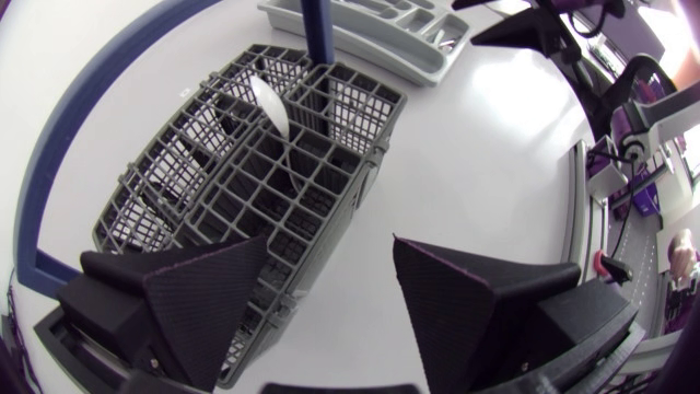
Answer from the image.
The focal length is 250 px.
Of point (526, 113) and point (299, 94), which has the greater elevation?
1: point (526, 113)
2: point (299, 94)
2
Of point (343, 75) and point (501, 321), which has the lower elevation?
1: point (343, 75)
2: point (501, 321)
1
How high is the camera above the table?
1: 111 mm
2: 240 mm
2
